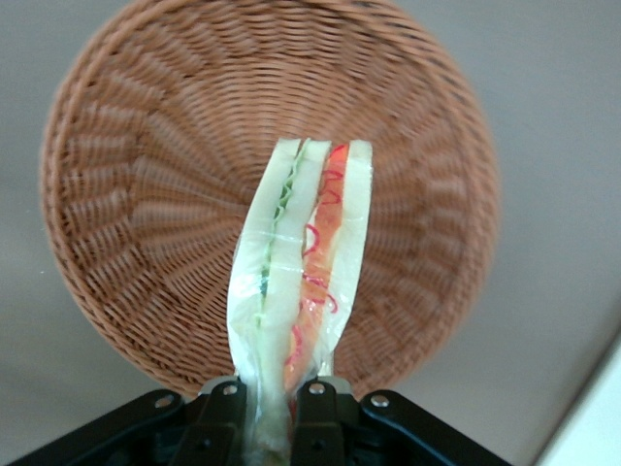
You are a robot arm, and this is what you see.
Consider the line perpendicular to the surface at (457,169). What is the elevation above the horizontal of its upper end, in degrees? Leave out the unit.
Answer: 28
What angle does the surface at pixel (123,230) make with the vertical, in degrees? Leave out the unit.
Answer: 33
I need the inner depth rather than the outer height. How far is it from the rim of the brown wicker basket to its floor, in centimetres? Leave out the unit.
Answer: 5
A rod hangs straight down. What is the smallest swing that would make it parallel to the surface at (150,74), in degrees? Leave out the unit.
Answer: 30
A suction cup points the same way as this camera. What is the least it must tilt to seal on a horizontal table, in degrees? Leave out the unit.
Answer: 16
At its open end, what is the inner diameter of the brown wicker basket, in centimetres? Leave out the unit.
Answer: 27
